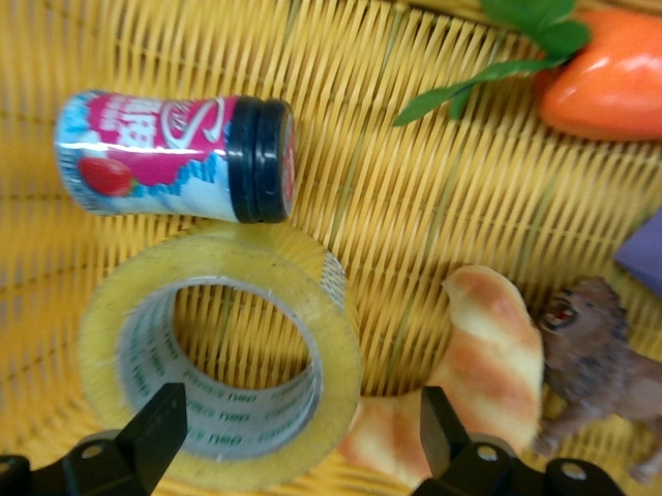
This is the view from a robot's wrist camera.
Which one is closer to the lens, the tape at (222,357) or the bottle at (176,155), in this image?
bottle

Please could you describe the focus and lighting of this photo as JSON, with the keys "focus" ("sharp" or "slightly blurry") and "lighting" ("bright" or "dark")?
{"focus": "slightly blurry", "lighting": "bright"}

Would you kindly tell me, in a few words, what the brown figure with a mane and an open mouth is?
A toy lion

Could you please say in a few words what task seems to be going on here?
Possibly picking items from a basket

